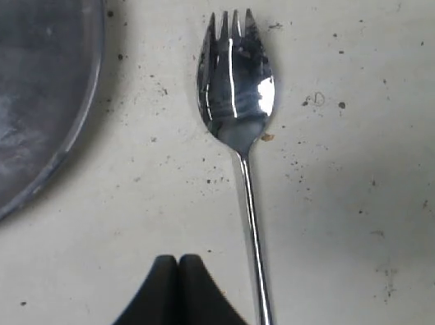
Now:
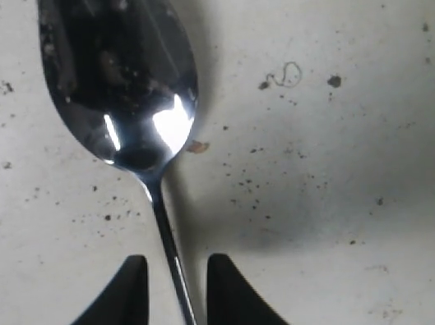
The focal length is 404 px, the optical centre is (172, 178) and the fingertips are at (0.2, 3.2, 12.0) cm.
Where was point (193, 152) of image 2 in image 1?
[264, 140]
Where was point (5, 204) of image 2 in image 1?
[146, 166]
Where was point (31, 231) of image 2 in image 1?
[158, 187]
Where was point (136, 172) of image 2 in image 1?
[235, 144]
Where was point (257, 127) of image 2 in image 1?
[301, 128]
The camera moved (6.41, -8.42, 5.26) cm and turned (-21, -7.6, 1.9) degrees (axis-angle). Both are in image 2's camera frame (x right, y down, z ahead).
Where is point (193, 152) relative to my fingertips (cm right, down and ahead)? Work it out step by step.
Match in image 1: (264, 140)
Lens distortion: small
With the camera's turn undone = (264, 140) rotated by (21, 7.6, -1.9) degrees = (333, -33)
Disparity in y = -33 − 152 = -185 px
Pixels from centre = -33 − 178 = -211 px
Depth = (focal length × move down − pixels from centre × move ahead) ÷ disparity = (404 × (-8.42) − (-211) × 5.26) ÷ (-185) = (-3401.68 − (-1109.86)) ÷ (-185) = -2291.82 ÷ (-185) = 12.4 cm
Right of the camera = (x − centre x) × depth ÷ focal length = (193 − 172) × 12.4 ÷ 404 = 0.6 cm
Down from the camera = (y − centre y) × depth ÷ focal length = (152 − 178) × 12.4 ÷ 404 = -0.8 cm
Offset = (right, down, depth) − fingertips = (0.6, -0.8, 12.4) − (0.2, 3.2, 12.0) = (0.4, -4.0, 0.4) cm
Between the fingers? no
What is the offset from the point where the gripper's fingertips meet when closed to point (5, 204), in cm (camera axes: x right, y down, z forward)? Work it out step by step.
Match in image 1: (146, 166)
Lens distortion: small
With the camera's turn undone = (146, 166) rotated by (21, 7.6, -1.9) degrees = (197, 9)
Disparity in y = 9 − 204 = -195 px
Pixels from centre = 9 − 178 = -169 px
Depth = (focal length × move down − pixels from centre × move ahead) ÷ disparity = (404 × (-8.42) − (-169) × 5.26) ÷ (-195) = (-3401.68 − (-888.94)) ÷ (-195) = -2512.74 ÷ (-195) = 12.9 cm
Right of the camera = (x − centre x) × depth ÷ focal length = (5 − 172) × 12.9 ÷ 404 = -5.3 cm
Down from the camera = (y − centre y) × depth ÷ focal length = (204 − 178) × 12.9 ÷ 404 = 0.8 cm
Offset = (right, down, depth) − fingertips = (-5.3, 0.8, 12.9) − (0.2, 3.2, 12.0) = (-5.5, -2.4, 0.9) cm
Between the fingers? no
